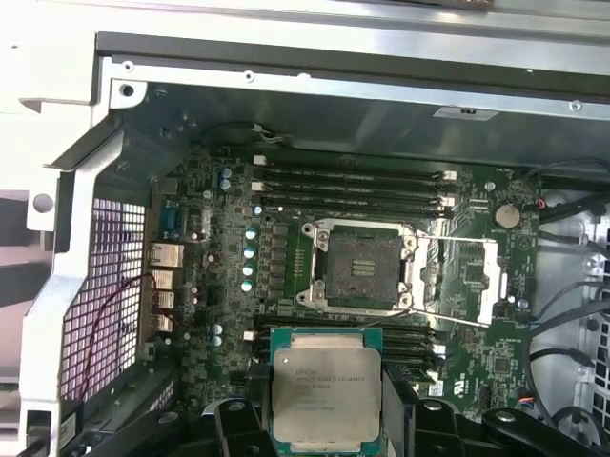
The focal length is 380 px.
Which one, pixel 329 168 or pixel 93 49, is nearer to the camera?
pixel 93 49

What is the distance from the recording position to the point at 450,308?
0.309m

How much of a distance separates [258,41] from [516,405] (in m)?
0.377

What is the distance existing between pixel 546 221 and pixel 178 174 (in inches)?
12.25

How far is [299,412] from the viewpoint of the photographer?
14.9 cm

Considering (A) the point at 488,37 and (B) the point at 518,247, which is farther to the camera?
(A) the point at 488,37

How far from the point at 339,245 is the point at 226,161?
0.114 meters

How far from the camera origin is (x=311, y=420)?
0.149 metres

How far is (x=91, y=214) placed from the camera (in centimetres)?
17.0

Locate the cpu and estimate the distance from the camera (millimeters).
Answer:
(326,394), 149 millimeters

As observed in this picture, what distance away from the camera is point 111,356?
231 mm

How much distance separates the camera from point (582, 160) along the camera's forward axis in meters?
0.265

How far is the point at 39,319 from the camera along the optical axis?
0.503ft

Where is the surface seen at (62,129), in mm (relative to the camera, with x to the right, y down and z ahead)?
(-101, -44, 157)

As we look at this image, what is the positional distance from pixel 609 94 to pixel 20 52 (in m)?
0.419

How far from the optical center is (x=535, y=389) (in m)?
0.300

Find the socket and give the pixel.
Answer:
(361, 268)

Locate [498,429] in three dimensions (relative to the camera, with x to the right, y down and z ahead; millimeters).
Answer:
(53, 53, 101)

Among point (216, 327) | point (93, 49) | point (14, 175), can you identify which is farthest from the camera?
point (14, 175)
